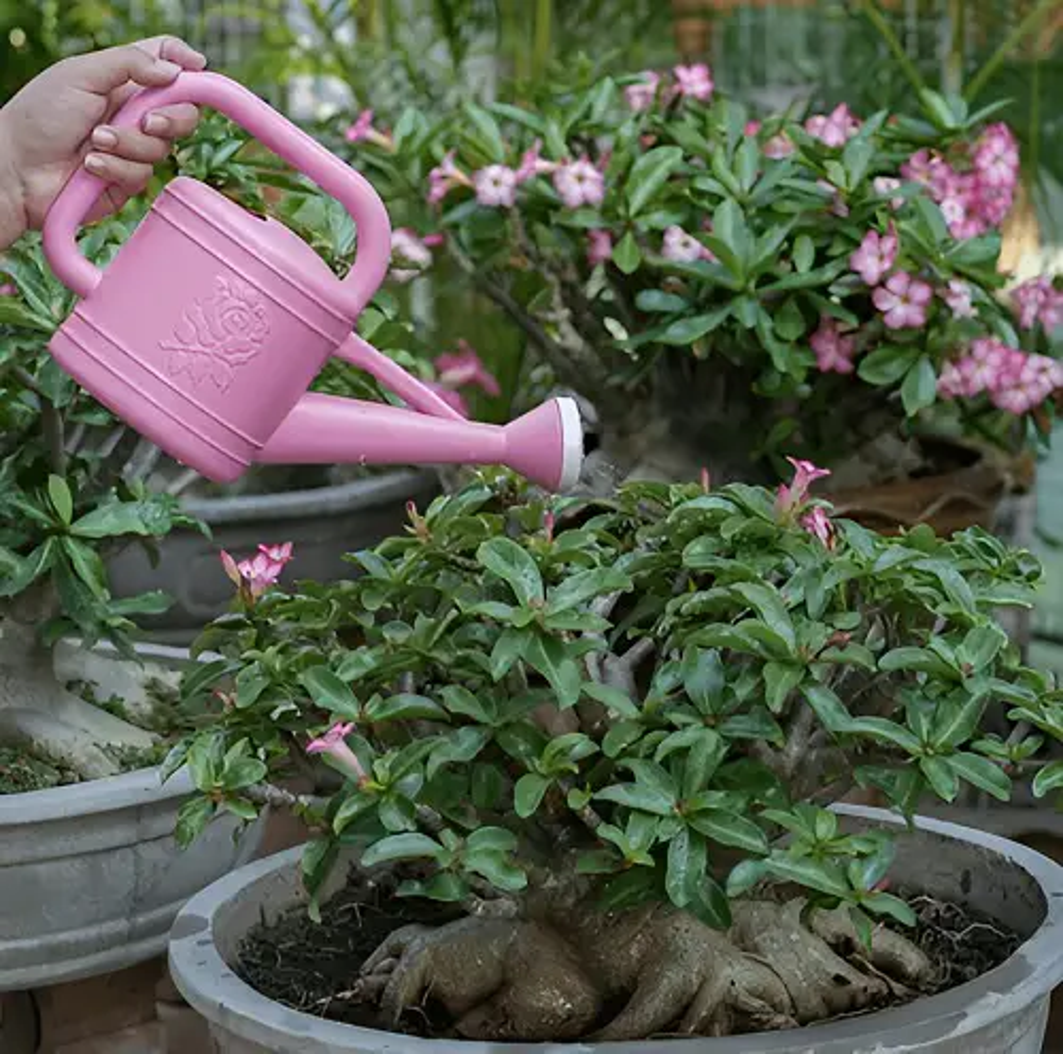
> Which is the far one, the pink flowering plant in background at (x=738, y=264) or the pink watering can at (x=262, y=328)?
1. the pink flowering plant in background 2. the pink watering can
1.
> What's the distance from my viewpoint to the exposed root at (x=640, y=974)?
1. 1.98 metres 2. 1.07 metres
1.
> In this picture, how far from the camera is the desert rose plant at (x=623, y=749)?
1. 2.88 metres 2. 4.36 metres 3. 1.91 metres
3.
